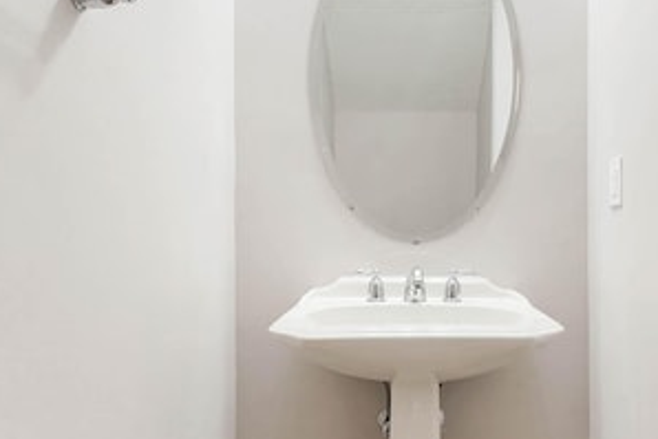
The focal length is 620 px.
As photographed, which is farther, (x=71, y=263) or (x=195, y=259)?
(x=195, y=259)

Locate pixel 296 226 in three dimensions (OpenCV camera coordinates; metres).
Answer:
(-0.07, 0.02, 1.65)

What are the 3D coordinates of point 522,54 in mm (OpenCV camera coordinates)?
(522, -441, 1610)

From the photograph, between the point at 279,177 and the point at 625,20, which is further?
the point at 279,177

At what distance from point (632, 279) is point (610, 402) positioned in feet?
1.12

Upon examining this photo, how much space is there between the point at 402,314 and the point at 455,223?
30 cm

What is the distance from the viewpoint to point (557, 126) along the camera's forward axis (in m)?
1.59

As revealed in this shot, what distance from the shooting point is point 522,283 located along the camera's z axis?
5.16ft

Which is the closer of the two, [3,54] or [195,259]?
[3,54]

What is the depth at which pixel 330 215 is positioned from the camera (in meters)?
1.65

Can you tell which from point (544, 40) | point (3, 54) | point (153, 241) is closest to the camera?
point (3, 54)

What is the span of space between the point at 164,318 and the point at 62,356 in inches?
13.7

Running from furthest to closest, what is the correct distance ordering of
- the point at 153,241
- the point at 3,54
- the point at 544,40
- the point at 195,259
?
the point at 544,40, the point at 195,259, the point at 153,241, the point at 3,54

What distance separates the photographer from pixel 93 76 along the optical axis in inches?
36.2

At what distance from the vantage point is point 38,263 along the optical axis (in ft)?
2.55

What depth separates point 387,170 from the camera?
1.65 meters

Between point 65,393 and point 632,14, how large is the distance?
1.23 meters

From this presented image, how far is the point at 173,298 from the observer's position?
3.98 feet

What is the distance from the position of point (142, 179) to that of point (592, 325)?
1.13m

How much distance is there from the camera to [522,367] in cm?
155

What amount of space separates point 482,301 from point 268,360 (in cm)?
58

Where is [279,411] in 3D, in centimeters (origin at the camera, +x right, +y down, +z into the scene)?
(-12, 50, 162)

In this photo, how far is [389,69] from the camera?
1678 millimetres
